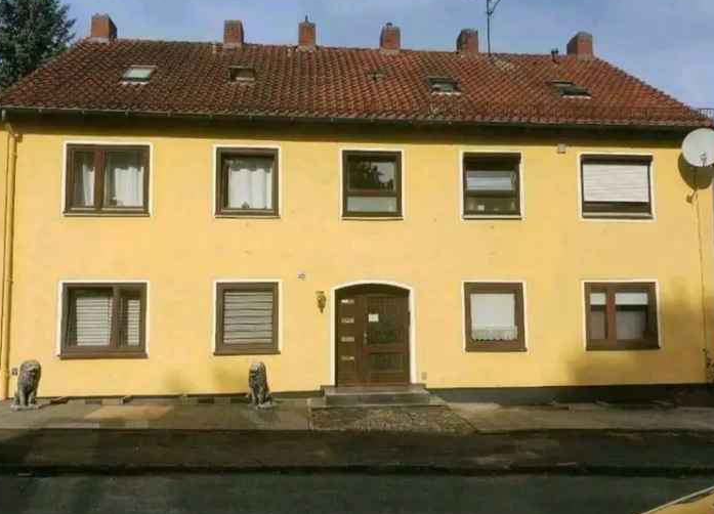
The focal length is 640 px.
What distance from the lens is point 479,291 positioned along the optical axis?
13.7 m

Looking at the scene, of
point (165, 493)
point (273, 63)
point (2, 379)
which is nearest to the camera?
point (165, 493)

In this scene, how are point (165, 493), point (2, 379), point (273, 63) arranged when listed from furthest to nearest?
point (273, 63), point (2, 379), point (165, 493)

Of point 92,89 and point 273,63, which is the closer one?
point 92,89

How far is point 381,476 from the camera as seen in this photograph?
8030 mm

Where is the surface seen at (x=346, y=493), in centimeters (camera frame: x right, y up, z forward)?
(-12, -271, 726)

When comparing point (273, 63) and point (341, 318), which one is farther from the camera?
point (273, 63)

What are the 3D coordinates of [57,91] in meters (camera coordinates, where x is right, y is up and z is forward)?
(-6.36, 3.51, 13.50)

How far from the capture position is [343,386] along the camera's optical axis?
43.7 ft

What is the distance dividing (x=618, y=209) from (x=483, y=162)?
3.20 meters

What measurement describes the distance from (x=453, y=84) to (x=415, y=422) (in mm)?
8937

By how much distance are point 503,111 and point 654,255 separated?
15.2ft

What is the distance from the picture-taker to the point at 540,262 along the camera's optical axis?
1391 centimetres

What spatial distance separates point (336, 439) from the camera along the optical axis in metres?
9.72

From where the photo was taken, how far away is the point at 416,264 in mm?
13624

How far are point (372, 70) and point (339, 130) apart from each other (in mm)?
3979

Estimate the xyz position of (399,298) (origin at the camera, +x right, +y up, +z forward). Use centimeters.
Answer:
(90, -89, 1366)

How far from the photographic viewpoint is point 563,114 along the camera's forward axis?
1423cm

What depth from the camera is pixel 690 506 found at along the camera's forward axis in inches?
111

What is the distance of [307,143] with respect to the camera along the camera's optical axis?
13.7 meters

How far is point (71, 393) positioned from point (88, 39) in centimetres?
1010

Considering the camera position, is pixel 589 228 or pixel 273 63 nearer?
pixel 589 228

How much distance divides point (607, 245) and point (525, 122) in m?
3.28
